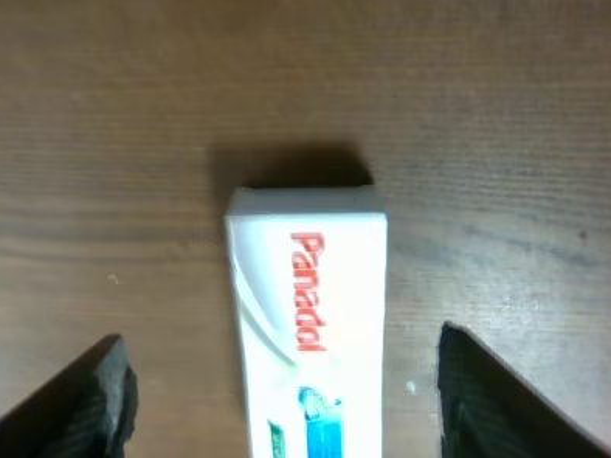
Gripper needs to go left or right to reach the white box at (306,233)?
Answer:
right
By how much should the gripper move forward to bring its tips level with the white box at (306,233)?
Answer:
roughly 0.067 m
